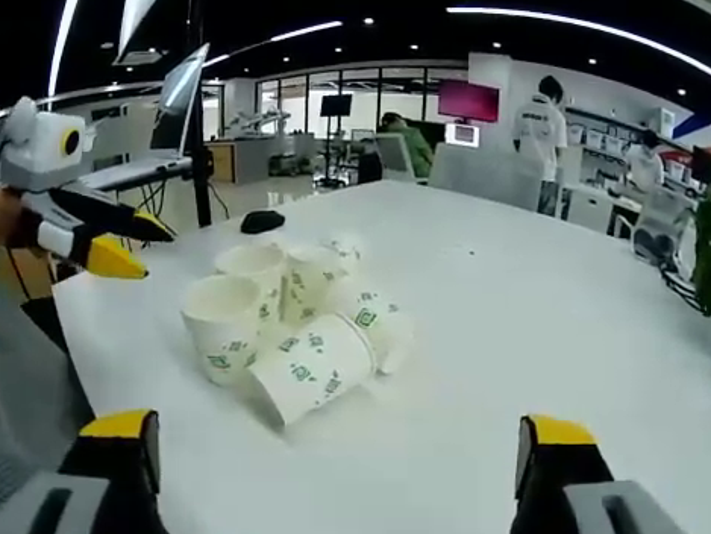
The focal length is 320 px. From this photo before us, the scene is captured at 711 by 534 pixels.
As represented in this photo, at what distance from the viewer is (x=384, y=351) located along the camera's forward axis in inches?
10.83

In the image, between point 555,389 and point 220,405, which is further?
point 555,389

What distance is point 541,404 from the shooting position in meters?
0.25

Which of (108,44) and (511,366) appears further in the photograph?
(108,44)

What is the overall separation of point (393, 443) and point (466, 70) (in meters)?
5.47

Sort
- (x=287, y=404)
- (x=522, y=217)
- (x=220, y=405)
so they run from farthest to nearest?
1. (x=522, y=217)
2. (x=220, y=405)
3. (x=287, y=404)

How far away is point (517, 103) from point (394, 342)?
475.3 centimetres

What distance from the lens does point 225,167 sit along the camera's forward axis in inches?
174.99

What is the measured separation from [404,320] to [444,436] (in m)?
0.11

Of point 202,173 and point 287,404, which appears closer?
point 287,404

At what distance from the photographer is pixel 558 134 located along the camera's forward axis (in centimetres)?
182.8

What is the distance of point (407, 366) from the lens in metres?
0.31

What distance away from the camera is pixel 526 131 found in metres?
1.97

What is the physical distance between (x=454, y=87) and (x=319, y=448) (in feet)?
9.94

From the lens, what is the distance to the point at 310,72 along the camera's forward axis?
16.126 ft

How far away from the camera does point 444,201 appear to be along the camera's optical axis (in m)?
1.01

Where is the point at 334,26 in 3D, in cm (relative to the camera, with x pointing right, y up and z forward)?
(-24.1, 336.2, 353.0)

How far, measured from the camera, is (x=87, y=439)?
58 mm

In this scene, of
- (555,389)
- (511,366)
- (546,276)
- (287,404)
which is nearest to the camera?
(287,404)

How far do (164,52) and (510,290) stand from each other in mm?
5666

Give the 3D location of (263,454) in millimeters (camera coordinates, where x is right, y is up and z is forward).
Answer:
(-67, -140, 202)

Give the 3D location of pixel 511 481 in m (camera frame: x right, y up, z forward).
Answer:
(0.122, -0.163, 0.181)

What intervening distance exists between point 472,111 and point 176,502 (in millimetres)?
3096
